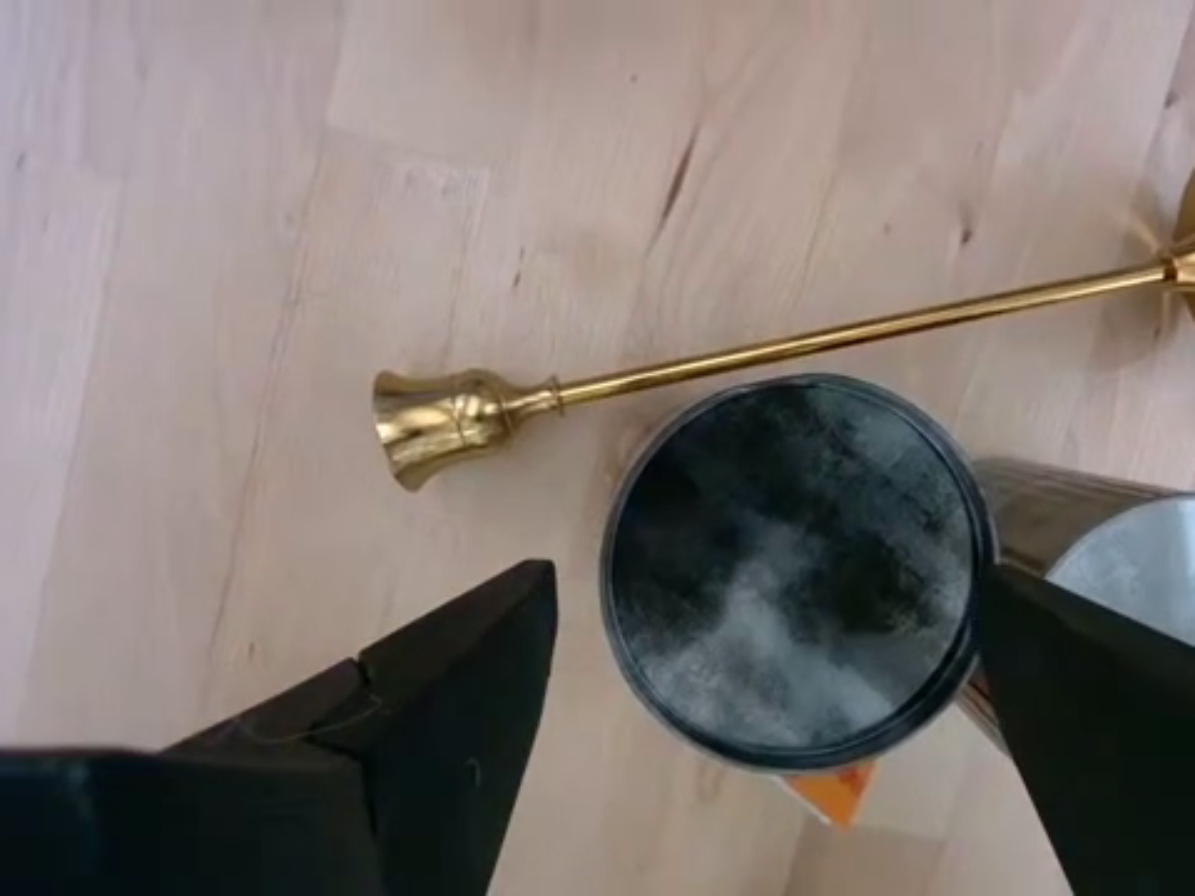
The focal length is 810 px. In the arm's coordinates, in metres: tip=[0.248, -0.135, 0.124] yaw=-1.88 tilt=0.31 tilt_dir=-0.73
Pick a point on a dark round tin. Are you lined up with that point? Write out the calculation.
Dark round tin: pixel (797, 563)
Spot straight below the gripper: (707, 540)
Gap right in the image ~ 0.019 m
Gap up in the image ~ -0.006 m
Image right, in the arm's axes = (cos(yaw), sin(yaw)) = (cos(-1.88), sin(-1.88)) = (-0.304, -0.953)
Image up, in the arm's axes = (-sin(yaw), cos(yaw)) = (0.953, -0.304)
Move = gap right * image right + gap up * image up = 0.019 * (-0.304, -0.953) + (-0.006) * (0.953, -0.304) = (-0.011, -0.016) m
Target = tip + move = (0.248, -0.135) + (-0.011, -0.016) = (0.237, -0.151) m
Distance to move = sqrt((-0.011)**2 + (-0.016)**2) = 0.019 m
Lined up (within 0.02 m)? 0.019 < 0.02, so yes
